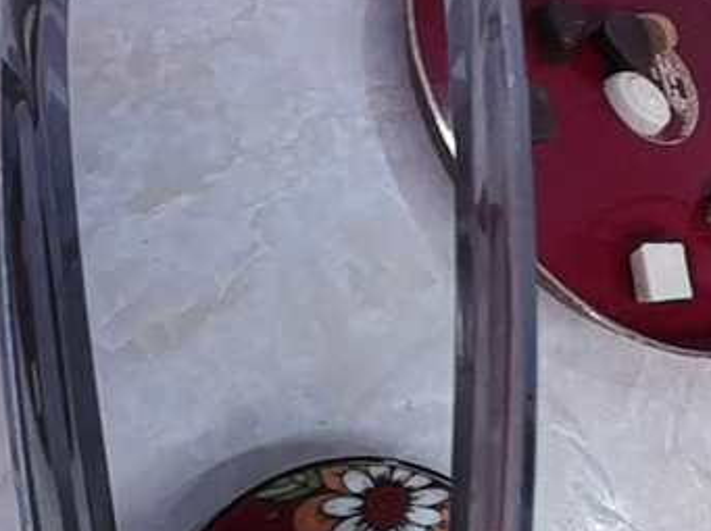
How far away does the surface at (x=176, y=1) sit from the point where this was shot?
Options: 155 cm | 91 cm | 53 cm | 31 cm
31 cm
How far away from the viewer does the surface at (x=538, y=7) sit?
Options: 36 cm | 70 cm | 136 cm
36 cm
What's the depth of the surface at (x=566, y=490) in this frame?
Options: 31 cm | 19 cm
31 cm
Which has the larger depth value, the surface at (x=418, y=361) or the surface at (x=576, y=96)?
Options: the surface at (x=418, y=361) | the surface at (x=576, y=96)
the surface at (x=576, y=96)
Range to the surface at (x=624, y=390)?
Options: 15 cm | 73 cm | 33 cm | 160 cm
33 cm
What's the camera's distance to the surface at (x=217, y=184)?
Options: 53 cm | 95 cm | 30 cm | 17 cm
30 cm
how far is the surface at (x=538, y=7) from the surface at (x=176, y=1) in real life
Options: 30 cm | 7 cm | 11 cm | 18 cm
18 cm
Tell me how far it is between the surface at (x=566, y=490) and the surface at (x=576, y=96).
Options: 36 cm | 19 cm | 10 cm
19 cm
